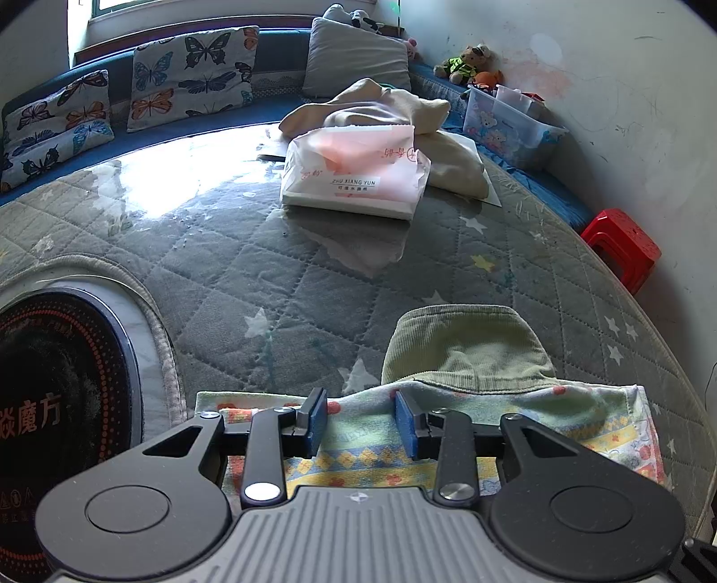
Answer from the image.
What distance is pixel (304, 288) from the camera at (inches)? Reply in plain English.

In camera coordinates, pixel (304, 288) has a depth of 9.2 in.

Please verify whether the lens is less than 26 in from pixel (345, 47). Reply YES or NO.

NO

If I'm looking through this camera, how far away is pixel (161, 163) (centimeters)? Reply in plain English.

Looking through the camera, pixel (161, 163) is about 31.4 cm away.

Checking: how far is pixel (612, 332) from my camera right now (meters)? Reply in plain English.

The range from the camera to pixel (612, 332) is 0.268 m.

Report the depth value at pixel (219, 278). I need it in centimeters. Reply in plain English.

In this image, the depth of pixel (219, 278) is roughly 22.6 cm.

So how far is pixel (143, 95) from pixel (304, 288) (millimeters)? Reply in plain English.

The distance from pixel (143, 95) to pixel (304, 288) is 1579 mm.

